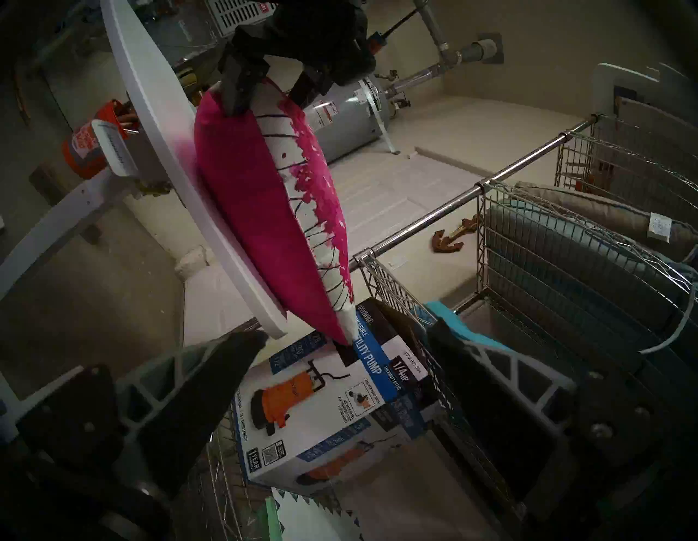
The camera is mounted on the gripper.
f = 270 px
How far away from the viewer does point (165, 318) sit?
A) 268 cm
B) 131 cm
B

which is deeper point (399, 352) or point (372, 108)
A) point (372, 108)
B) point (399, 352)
A

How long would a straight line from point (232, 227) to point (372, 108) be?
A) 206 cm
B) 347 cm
A

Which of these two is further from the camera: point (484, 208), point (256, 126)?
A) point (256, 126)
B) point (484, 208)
B

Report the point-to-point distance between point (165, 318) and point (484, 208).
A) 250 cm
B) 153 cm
B

